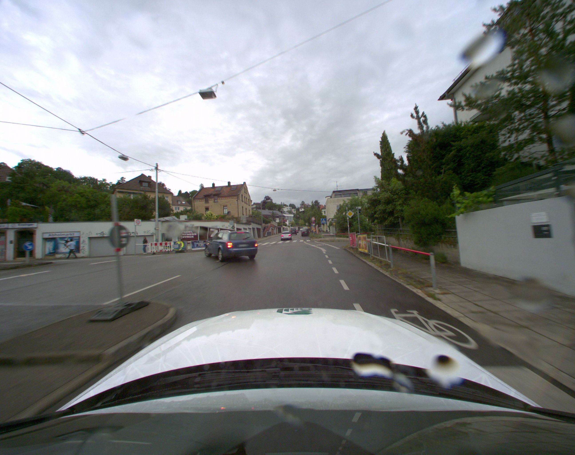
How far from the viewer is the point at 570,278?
398 cm

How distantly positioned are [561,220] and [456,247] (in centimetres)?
304

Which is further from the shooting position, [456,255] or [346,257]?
[346,257]

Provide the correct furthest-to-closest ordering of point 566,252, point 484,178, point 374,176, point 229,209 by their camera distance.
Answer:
1. point 229,209
2. point 374,176
3. point 484,178
4. point 566,252

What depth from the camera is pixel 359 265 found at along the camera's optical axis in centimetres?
859

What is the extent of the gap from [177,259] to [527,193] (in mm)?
13937

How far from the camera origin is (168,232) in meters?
25.0

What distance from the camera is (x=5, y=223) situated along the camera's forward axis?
19690 millimetres

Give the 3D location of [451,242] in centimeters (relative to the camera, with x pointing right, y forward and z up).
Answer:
(540, 727, -54)

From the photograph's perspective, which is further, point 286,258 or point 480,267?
point 286,258

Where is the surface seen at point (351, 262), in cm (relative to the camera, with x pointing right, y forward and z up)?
(265, 951, -156)

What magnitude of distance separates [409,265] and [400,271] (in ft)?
3.74

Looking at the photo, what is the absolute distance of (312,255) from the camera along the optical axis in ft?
40.2

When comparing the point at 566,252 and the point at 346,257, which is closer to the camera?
the point at 566,252

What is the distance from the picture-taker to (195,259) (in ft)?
37.0

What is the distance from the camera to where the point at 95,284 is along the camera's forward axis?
6.43 metres

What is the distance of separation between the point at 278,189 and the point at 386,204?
59.1 feet

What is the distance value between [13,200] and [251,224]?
3014 centimetres

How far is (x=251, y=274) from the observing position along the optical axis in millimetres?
7190

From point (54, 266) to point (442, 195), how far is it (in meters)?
17.5

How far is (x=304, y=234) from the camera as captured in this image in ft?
152

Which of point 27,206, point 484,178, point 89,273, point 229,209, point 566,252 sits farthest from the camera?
point 229,209

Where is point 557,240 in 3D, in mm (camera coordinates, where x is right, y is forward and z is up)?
(5132, 4156, -281)
